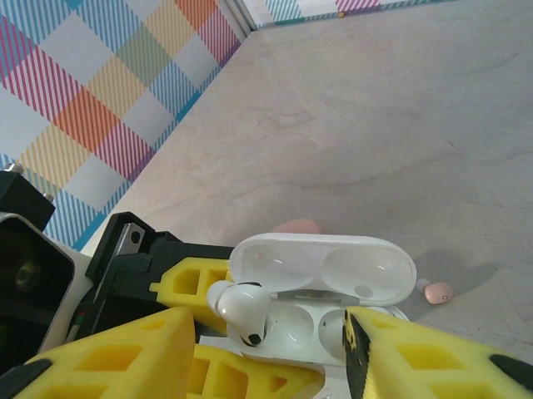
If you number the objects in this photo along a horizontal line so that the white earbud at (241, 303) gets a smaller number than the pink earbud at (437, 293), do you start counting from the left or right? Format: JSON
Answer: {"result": "left"}
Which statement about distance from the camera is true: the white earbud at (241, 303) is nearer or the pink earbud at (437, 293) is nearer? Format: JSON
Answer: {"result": "the white earbud is nearer"}
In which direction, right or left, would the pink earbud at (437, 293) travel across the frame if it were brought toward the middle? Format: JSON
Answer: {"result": "left"}
